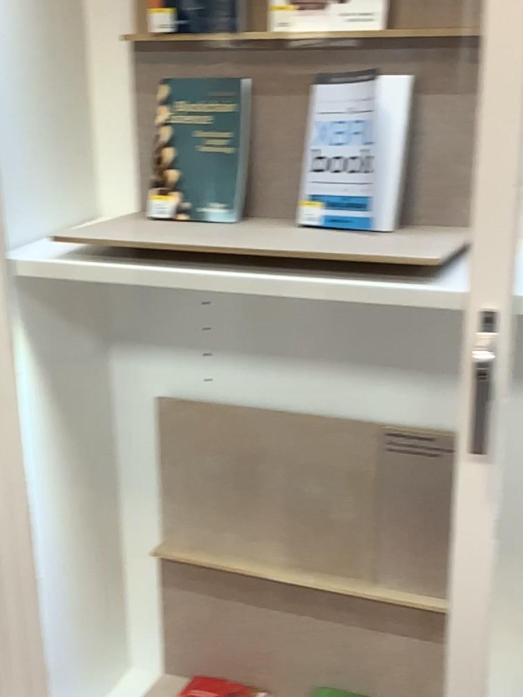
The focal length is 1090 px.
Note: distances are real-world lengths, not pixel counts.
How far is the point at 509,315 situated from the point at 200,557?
0.78 meters

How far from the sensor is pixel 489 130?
57.4 inches

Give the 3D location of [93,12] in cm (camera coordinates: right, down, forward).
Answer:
(-29, -57, 190)

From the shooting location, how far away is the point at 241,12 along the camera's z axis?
176 centimetres

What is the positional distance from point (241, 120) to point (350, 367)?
0.46 m

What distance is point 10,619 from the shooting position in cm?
191

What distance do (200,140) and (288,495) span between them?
0.66 metres

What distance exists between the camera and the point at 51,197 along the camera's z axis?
71.3 inches

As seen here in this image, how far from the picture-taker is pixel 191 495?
2083 millimetres

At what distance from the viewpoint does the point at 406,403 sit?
1.89 meters

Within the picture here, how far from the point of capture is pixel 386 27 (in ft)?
5.54

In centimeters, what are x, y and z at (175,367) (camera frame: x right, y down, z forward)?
(-16, 3, 204)

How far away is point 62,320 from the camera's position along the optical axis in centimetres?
206

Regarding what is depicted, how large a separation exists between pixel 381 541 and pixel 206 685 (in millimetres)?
508

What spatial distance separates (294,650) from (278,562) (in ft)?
0.61

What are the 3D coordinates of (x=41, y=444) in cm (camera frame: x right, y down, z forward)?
(-38, 17, 188)

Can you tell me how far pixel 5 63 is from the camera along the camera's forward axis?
5.69 feet
